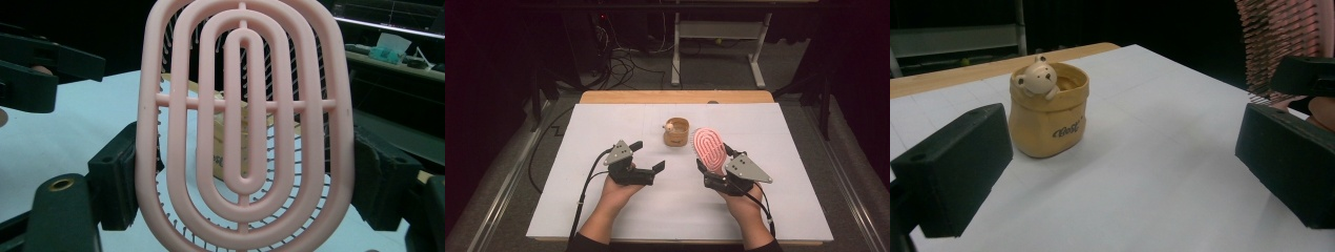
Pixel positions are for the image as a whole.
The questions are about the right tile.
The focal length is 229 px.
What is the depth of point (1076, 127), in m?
0.25
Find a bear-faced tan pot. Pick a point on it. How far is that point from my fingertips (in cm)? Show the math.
Where the fingertips would meet: at (1123, 116), depth ~ 10.8 cm
Bear-faced tan pot: at (1049, 111), depth ~ 21.1 cm
Ahead = object depth - fingertip depth = 21.1 - 10.8 = 10.3 cm
Right of the fingertips ~ -6.4 cm
Down from the fingertips ~ -0.9 cm
Straight-line distance = sqrt(ahead**2 + right**2 + down**2) = sqrt(10.3**2 + (-6.4)**2 + (-0.9)**2) = 12.2 cm
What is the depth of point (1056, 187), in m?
0.22
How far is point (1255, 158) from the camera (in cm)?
7.6
